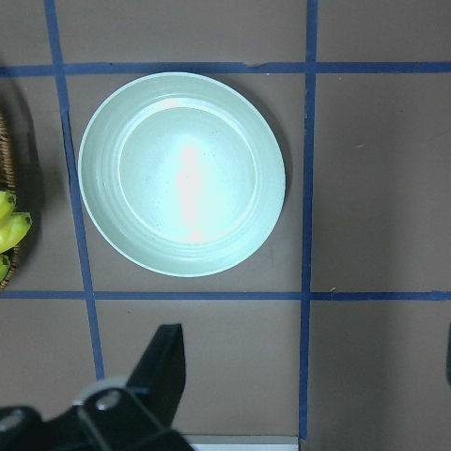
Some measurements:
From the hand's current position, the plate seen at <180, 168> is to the left.
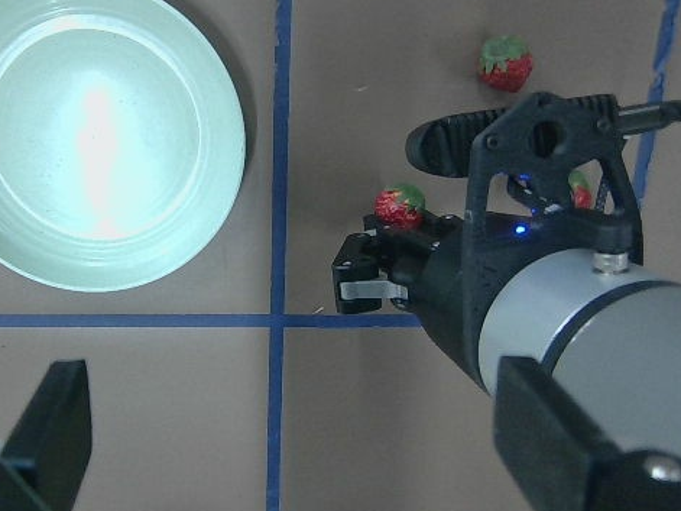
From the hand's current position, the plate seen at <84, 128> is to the left.
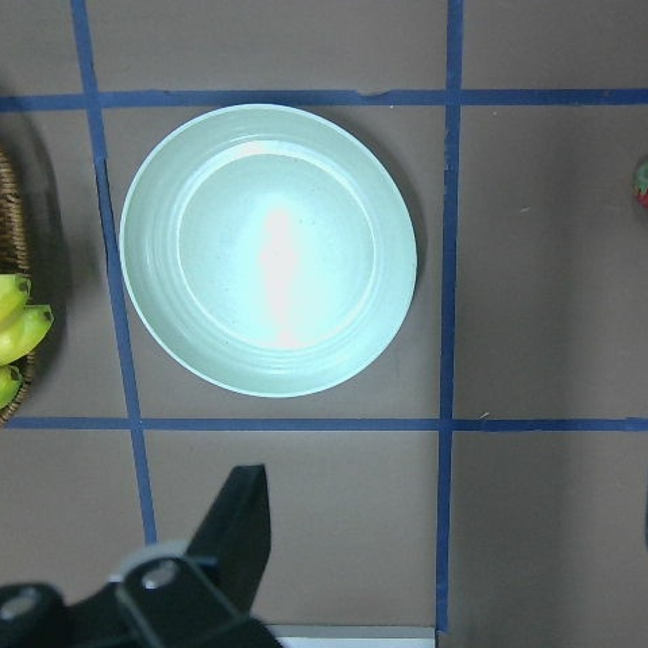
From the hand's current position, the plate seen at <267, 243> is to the left.
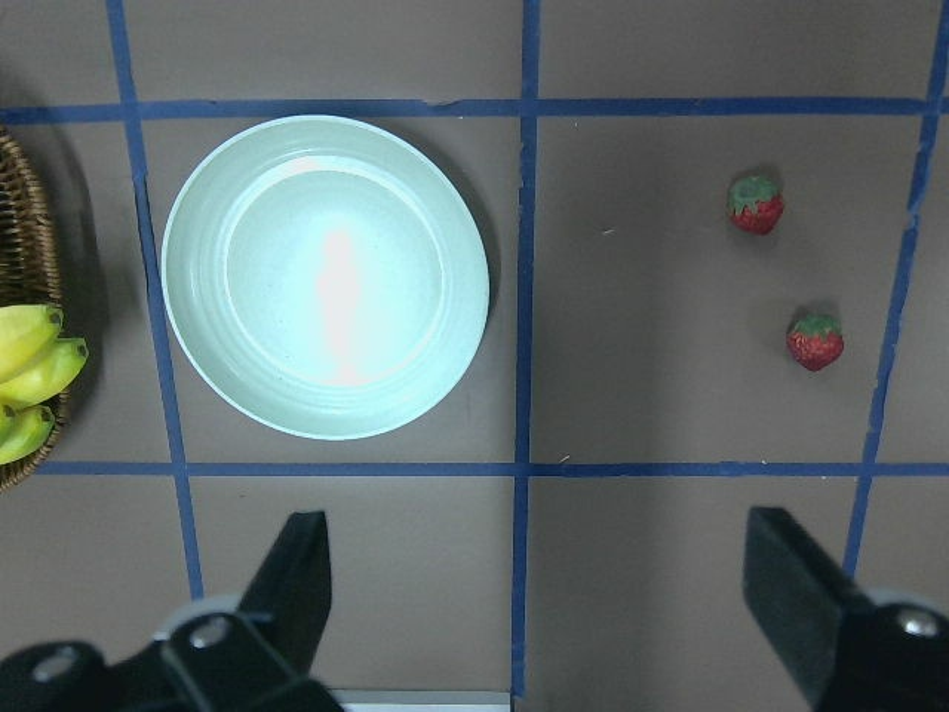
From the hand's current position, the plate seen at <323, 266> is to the left.
